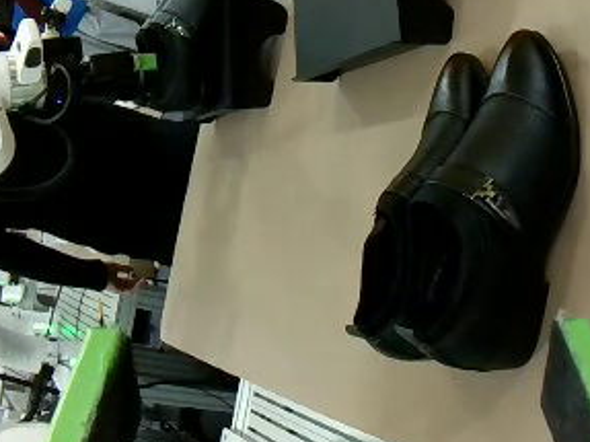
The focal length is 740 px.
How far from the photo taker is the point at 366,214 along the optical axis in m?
0.779

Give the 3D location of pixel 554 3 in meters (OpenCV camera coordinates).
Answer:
(0.220, -0.181, 0.584)

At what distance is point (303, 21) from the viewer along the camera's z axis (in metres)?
0.847

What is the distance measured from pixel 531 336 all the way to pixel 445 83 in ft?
0.770

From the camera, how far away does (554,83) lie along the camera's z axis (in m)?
0.538

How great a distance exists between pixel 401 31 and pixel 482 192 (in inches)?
9.21

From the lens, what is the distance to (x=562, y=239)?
20.98 inches

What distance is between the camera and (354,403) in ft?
2.391

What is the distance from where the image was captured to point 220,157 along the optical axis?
1.195m

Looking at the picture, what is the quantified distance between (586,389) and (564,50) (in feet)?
1.674

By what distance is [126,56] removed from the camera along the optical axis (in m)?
1.068

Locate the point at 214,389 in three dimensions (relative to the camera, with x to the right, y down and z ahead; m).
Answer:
(-0.261, 0.552, 2.381)

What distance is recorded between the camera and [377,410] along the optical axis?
0.691 meters

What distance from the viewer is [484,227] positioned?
0.506 metres

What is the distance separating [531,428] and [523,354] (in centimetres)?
5.6

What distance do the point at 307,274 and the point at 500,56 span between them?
38.0cm

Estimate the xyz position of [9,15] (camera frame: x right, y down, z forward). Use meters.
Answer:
(-1.932, -1.339, 4.609)
